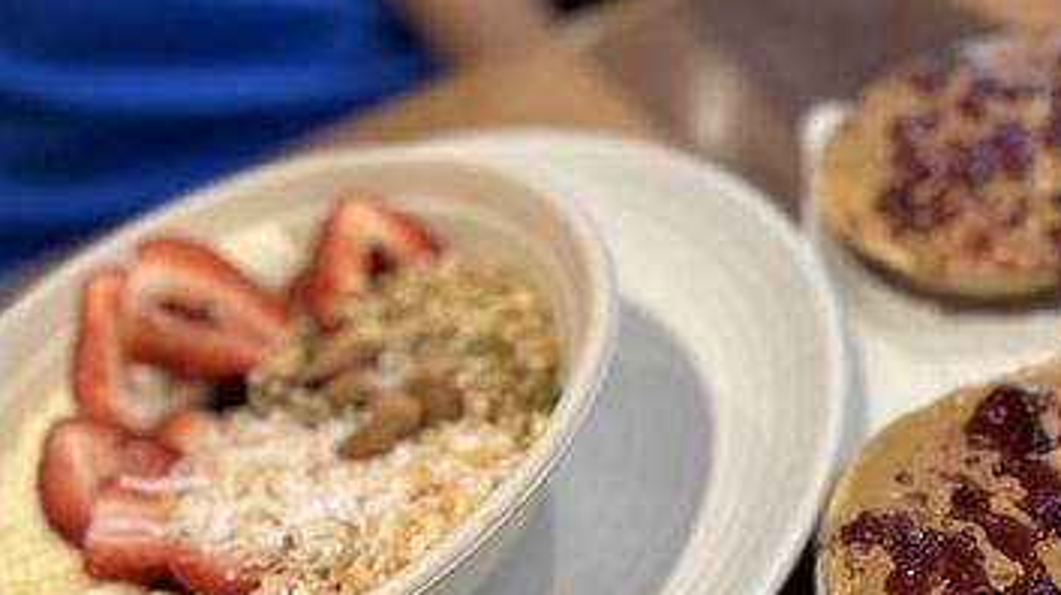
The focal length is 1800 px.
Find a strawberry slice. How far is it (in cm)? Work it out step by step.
Location: (196, 311)
Edge pixels: (127, 280), (275, 347)
Apparent size = √((275 − 127)² + (347 − 280)²) = 162 px
Actual size ≈ 3.9 cm
Depth = focal length × actual size ÷ apparent size = 1800 × 3.9 ÷ 162 = 43.3 cm
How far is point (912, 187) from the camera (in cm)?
44.0
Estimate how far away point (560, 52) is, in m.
0.588
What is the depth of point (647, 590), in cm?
37.9
